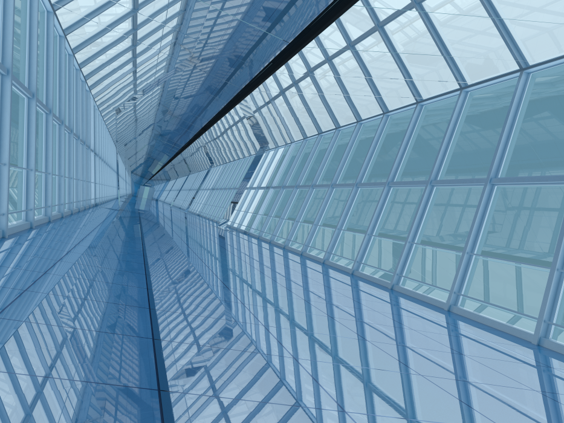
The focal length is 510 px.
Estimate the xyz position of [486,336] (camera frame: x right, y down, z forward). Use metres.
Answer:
(2.55, 1.46, 7.20)

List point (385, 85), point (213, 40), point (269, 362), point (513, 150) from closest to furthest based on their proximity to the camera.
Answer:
1. point (269, 362)
2. point (213, 40)
3. point (385, 85)
4. point (513, 150)

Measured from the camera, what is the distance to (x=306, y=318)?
19.2ft

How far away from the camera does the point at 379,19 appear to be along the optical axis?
21.3ft

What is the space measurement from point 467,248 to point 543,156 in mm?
41075

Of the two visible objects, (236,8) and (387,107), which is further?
(387,107)

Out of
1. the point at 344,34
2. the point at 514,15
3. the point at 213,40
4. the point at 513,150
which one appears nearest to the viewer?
the point at 514,15

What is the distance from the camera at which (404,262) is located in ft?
37.0

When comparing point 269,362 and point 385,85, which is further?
point 385,85

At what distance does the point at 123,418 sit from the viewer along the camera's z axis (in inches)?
100

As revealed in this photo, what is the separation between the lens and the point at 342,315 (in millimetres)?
6584

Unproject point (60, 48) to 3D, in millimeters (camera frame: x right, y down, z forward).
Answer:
(-5886, -4149, 12944)

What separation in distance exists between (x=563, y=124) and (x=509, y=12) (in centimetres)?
4591

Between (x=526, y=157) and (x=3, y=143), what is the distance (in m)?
44.7

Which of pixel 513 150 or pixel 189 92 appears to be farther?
pixel 513 150

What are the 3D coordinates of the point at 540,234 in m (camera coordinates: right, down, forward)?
(20.94, 1.64, 44.34)

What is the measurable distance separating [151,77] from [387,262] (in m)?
24.8

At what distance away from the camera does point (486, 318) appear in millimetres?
8407

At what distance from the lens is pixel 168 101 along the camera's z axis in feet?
54.0

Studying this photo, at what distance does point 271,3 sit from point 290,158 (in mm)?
34631

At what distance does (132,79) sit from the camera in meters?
15.2

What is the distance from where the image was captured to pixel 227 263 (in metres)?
9.95

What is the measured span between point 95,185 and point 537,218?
117 ft
